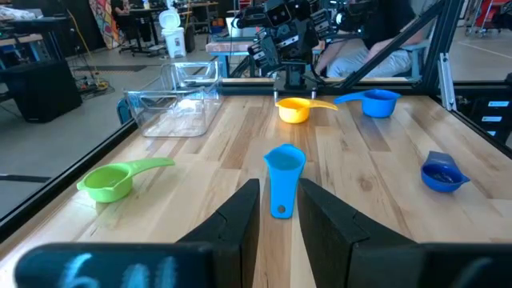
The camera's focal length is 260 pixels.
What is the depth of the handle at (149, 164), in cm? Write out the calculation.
True size ≈ 7.0 cm
Edges: (129, 169), (172, 160)
Apparent size = √((172 - 129)² + (169 - 160)²) = 44 px
Depth = focal length · true size / apparent size = 260 · 7.0 / 44 = 41.4 cm
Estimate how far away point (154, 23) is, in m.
5.467
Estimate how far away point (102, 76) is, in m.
4.538
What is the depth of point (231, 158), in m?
0.475
